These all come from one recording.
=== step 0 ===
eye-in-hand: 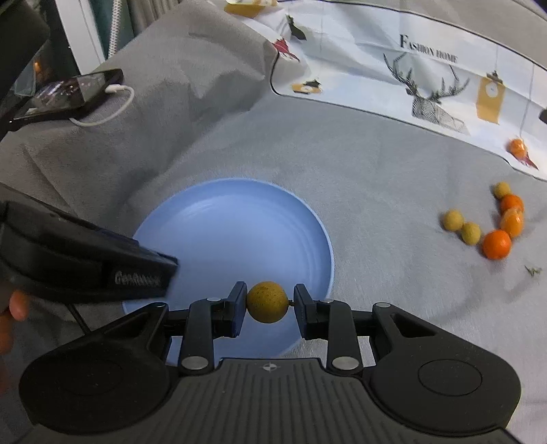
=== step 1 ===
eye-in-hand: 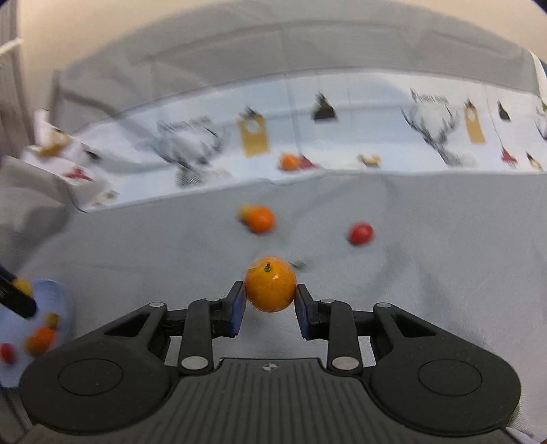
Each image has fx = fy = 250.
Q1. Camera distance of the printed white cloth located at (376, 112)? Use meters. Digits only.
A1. 0.516

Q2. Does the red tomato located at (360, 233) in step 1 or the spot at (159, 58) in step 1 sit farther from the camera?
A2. spot at (159, 58) in step 1

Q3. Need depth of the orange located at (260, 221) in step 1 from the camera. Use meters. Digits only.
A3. 0.351

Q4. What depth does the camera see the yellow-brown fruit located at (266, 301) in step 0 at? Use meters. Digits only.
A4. 0.124

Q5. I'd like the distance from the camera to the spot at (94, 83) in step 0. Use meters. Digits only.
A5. 0.184

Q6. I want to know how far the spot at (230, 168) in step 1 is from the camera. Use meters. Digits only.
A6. 0.541

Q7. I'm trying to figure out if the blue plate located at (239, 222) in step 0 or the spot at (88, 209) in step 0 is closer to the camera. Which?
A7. spot at (88, 209) in step 0

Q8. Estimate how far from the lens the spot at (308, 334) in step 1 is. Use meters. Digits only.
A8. 0.094

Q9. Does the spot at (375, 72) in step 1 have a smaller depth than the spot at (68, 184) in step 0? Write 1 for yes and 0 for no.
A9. 0

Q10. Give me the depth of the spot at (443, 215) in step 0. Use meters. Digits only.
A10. 0.253

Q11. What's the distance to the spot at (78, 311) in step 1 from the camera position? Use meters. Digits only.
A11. 0.256

